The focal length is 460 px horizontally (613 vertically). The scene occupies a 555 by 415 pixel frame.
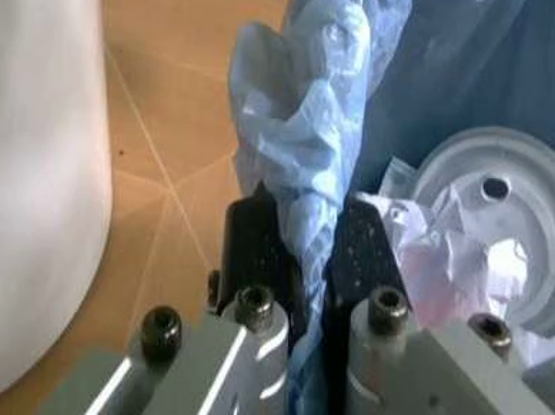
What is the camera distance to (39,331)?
387mm

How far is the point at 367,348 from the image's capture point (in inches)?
3.44

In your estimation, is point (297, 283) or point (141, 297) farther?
point (141, 297)

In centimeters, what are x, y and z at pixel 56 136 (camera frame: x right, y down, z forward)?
(-14.4, -3.5, 29.3)

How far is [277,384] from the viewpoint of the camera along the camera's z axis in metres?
0.092

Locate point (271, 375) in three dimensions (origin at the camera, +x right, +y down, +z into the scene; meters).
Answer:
(-0.001, 0.024, 0.090)

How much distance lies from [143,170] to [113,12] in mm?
200

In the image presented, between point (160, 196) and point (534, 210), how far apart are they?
387 mm

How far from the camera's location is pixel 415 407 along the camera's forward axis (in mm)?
83

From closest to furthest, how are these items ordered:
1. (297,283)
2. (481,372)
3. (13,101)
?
(481,372)
(297,283)
(13,101)

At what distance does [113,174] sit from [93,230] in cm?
11.0

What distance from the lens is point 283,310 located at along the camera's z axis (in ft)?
0.318

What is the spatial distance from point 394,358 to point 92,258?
0.401 meters

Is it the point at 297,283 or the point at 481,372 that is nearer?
the point at 481,372

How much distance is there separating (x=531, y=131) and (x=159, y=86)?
1.488ft

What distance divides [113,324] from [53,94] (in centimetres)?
22.8

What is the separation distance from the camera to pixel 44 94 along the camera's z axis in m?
0.265

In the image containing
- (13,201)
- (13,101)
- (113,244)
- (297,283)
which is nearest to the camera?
(297,283)

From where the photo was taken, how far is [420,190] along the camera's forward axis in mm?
240

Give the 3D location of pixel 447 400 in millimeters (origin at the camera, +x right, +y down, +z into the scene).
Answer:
(27, 23, 74)

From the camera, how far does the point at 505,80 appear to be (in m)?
0.222

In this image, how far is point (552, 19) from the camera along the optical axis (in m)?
0.200

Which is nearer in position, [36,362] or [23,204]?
[23,204]
